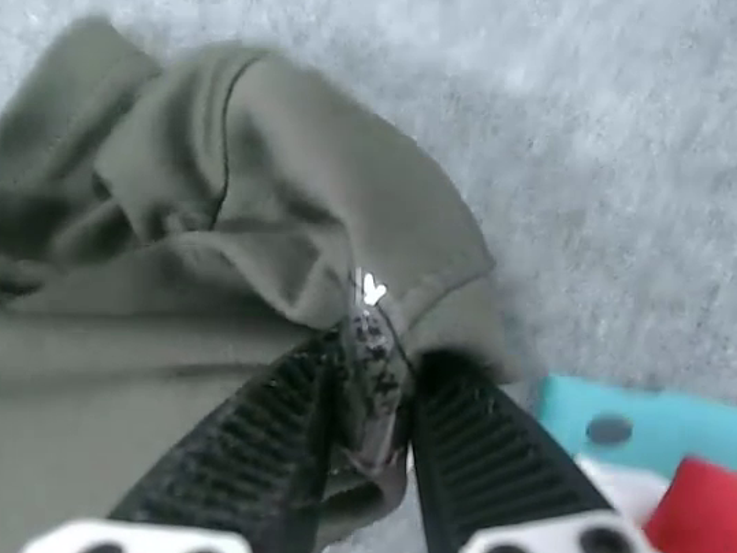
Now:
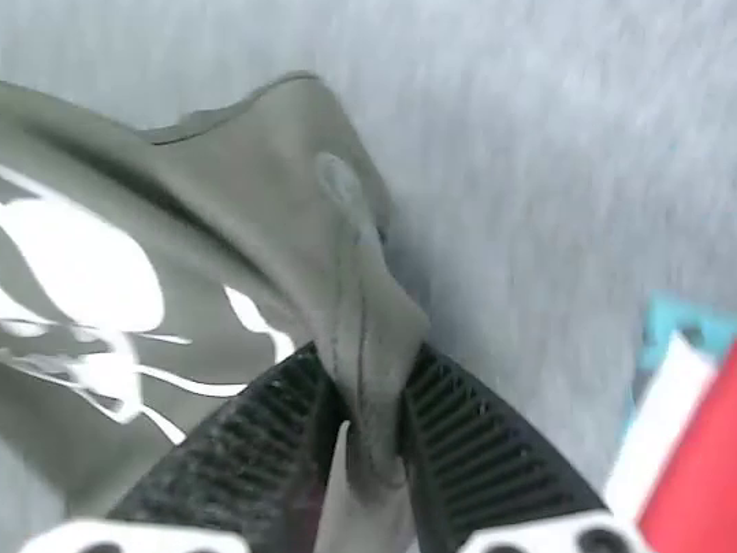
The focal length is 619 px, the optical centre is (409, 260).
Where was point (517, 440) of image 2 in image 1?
on the gripper
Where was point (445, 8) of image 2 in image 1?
out of view
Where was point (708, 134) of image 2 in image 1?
[636, 98]
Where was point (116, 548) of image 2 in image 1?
on the gripper
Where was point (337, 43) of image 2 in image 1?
out of view
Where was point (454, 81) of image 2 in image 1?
[179, 22]
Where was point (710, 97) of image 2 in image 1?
[638, 32]
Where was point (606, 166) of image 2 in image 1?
[462, 163]
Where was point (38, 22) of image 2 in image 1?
out of view
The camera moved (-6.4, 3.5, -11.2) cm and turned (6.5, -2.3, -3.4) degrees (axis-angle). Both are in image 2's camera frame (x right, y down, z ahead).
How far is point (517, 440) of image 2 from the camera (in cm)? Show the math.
Same point in image 1: it moves with the camera, so can't triangulate
Depth ≈ 9.8 cm
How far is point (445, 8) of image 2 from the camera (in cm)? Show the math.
Same point in image 1: out of view, so can't triangulate
Depth ≈ 26.5 cm
